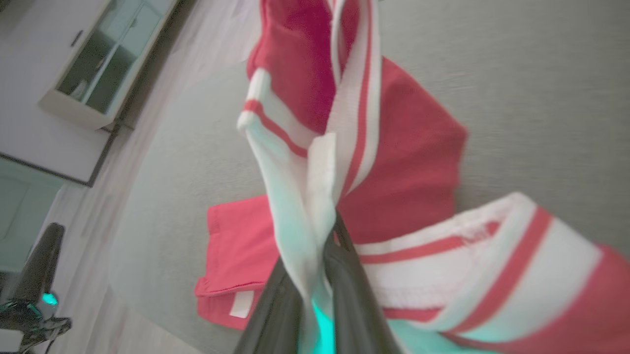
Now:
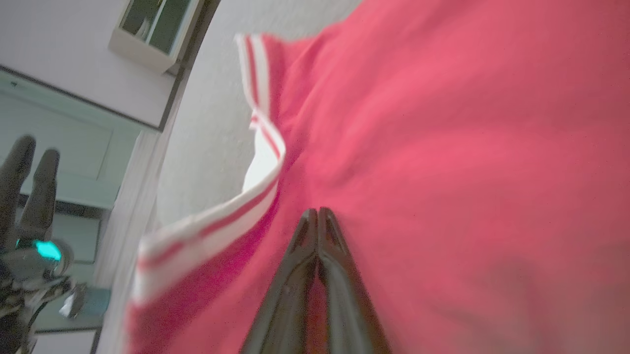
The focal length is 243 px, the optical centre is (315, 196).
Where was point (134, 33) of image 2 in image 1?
[69, 93]
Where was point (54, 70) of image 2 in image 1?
out of view
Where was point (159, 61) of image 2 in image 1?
[94, 120]
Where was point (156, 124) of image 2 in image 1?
[85, 179]
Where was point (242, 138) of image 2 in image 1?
[188, 234]
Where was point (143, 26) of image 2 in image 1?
[80, 86]
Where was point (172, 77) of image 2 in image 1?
[107, 133]
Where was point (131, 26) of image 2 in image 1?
[67, 87]
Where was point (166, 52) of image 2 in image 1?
[102, 111]
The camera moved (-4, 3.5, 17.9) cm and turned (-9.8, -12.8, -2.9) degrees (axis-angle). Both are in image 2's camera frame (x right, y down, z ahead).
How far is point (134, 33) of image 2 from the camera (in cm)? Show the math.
In image 1: (69, 93)
Lens distortion: too large to triangulate
Estimated depth ≈ 153.0 cm
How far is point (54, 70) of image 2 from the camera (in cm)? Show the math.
In image 1: out of view, so can't triangulate
Estimated depth ≈ 143.5 cm
